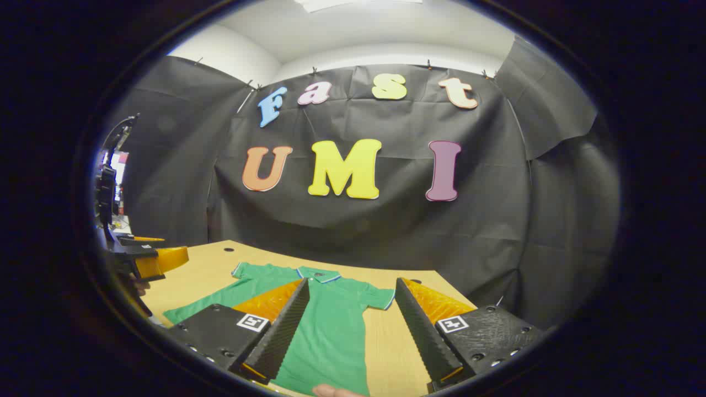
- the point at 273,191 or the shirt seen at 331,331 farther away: the point at 273,191
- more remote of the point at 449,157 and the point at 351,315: the point at 449,157
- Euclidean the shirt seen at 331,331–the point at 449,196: 71.1 centimetres
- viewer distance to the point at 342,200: 81.8 centimetres
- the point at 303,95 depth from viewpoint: 92.0 centimetres
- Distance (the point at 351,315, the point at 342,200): 56.6 centimetres
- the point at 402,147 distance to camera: 75.6 centimetres
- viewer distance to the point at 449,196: 68.7 centimetres
